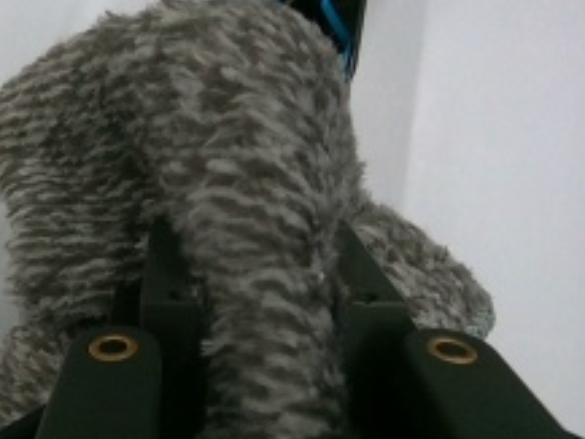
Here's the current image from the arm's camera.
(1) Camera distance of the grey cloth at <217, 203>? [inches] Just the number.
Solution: 3.0
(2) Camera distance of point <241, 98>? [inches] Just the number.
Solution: 3.1
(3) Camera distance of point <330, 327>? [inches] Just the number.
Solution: 2.9
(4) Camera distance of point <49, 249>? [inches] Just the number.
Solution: 3.5
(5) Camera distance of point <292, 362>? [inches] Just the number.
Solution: 2.7
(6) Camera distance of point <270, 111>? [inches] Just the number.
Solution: 3.2
